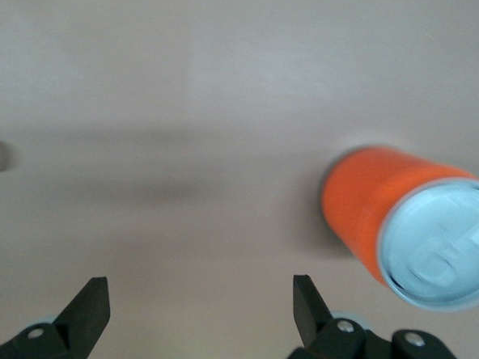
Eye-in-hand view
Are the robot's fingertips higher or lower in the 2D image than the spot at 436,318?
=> higher
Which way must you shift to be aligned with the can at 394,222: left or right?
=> right
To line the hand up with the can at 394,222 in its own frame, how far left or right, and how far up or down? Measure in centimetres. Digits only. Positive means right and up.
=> [21.6, -3.1]
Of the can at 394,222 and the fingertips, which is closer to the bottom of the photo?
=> the fingertips
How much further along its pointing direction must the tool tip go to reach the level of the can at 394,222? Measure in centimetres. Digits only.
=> 20.0
